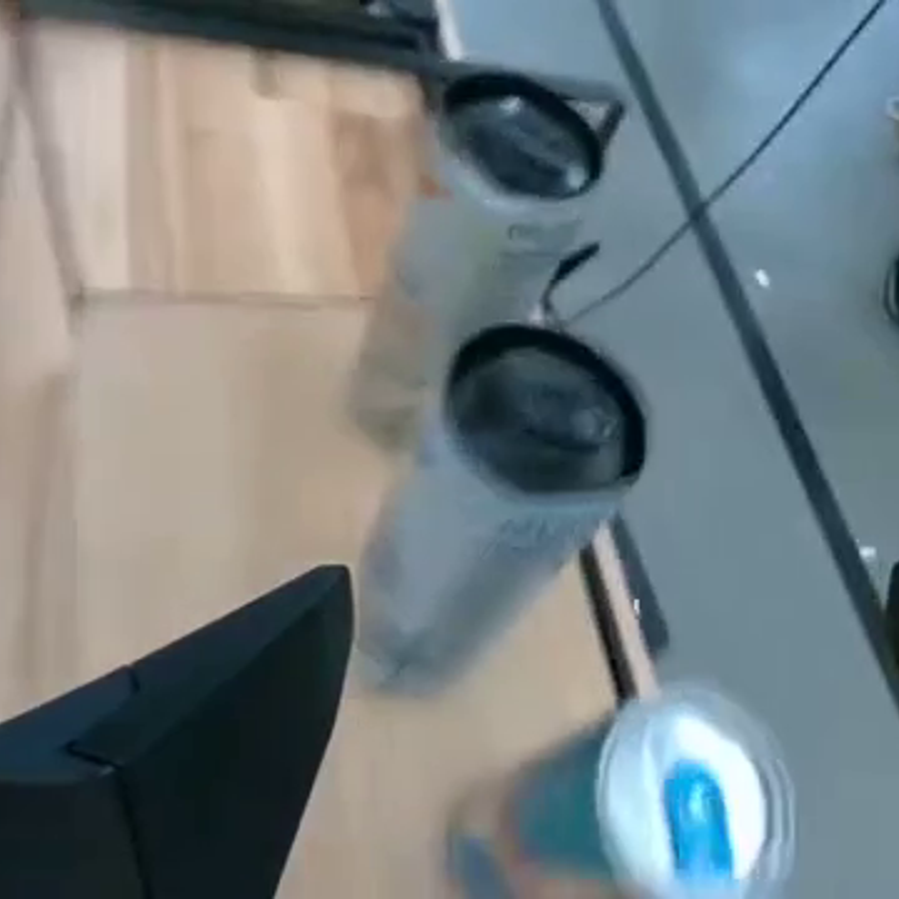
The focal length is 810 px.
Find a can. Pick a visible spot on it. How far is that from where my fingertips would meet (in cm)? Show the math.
Where the fingertips would meet: pixel (633, 593), depth ≈ 10.9 cm
Can: pixel (518, 483), depth ≈ 19.0 cm
Ahead = object depth - fingertip depth = 19.0 - 10.9 = 8.1 cm
Right of the fingertips ≈ -1.9 cm
Down from the fingertips ≈ -1.2 cm
Total distance = √(ahead² + right² + down²) = √(8.1² + (-1.9)² + (-1.2)²) = 8.4 cm
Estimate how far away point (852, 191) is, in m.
2.32
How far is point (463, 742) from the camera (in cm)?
30.9
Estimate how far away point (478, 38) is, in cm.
207.7
